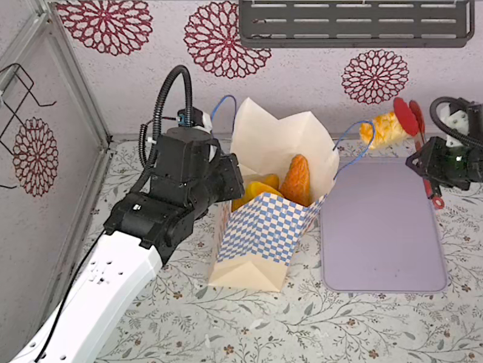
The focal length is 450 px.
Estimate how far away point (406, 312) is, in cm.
92.4
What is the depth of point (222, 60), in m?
1.104
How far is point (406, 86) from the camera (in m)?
1.176
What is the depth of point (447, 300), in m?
0.939
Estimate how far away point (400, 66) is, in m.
1.132
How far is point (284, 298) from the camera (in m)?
0.940
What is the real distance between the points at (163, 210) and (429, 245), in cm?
67.8
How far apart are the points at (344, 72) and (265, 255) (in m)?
0.527
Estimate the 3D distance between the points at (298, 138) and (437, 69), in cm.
42.8
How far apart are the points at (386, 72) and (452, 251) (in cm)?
46.6
